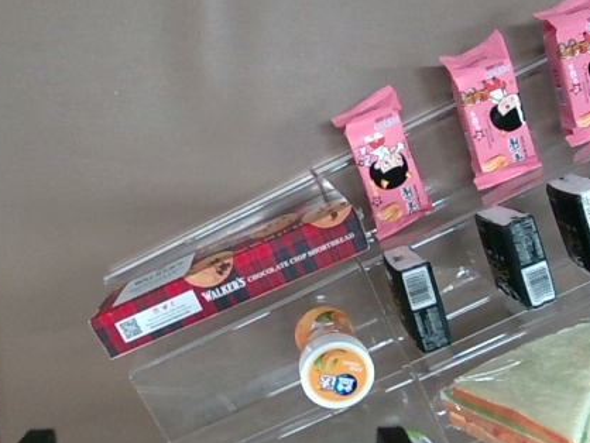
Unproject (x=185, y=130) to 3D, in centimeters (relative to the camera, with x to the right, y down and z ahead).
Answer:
(-10.8, -8.9, 53.3)

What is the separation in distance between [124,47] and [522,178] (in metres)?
0.39

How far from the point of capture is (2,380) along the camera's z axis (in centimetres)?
56.0

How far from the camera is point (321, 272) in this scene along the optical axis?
1.770 ft

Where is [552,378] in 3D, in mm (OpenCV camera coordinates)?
(174, 107, 374)

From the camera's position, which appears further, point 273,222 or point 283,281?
point 273,222

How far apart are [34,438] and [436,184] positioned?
485 mm

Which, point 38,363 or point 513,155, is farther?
point 38,363

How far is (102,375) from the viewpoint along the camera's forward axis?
0.57 m

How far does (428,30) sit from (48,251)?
0.43 m

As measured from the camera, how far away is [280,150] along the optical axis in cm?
54.1

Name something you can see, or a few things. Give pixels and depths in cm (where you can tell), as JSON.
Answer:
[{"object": "clear acrylic display stand", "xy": [264, 431]}, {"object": "sandwich", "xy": [542, 398], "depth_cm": 36.2}]

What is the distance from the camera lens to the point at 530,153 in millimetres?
490

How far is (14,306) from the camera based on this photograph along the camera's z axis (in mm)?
549

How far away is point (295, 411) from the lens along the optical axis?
1.602 feet

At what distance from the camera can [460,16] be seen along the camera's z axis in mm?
532

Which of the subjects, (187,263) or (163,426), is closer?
(187,263)

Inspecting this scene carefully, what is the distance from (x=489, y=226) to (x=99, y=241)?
368mm
